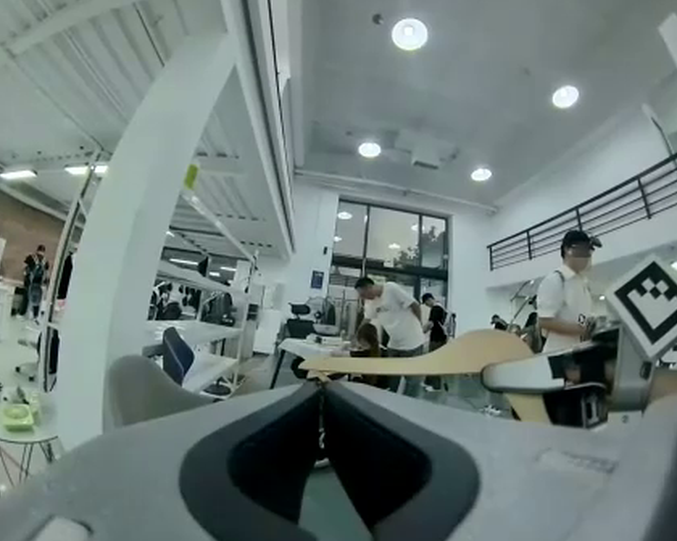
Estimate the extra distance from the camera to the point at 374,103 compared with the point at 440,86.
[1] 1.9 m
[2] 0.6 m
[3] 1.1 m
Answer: 2
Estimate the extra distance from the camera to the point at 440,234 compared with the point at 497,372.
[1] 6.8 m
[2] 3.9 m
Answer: 1
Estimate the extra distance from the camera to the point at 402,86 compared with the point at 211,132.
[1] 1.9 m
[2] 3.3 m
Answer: 1
